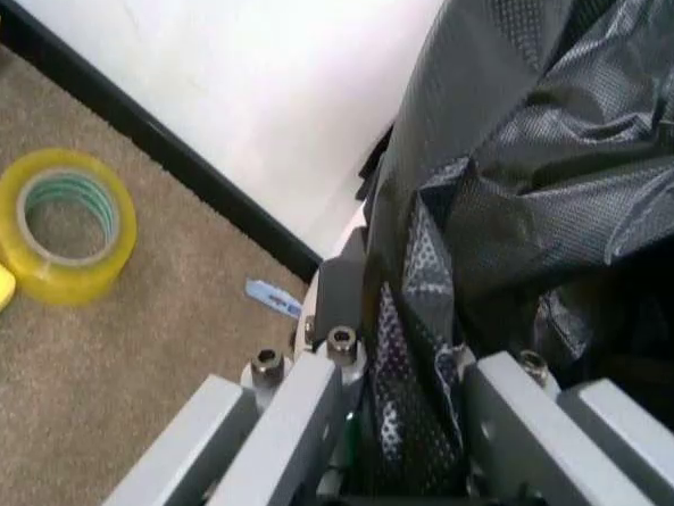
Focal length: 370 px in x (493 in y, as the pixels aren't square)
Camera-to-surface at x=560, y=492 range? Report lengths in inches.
Around 2.5 inches.
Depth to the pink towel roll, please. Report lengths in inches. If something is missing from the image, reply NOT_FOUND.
NOT_FOUND
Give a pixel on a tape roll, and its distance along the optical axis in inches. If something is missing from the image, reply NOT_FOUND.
x=61, y=225, 15.8 inches
